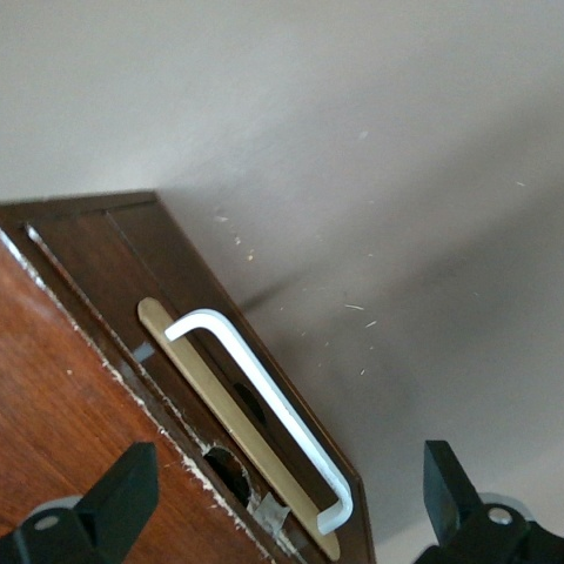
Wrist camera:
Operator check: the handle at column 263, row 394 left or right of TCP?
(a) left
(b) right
a
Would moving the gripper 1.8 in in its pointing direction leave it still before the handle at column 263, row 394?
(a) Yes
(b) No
a
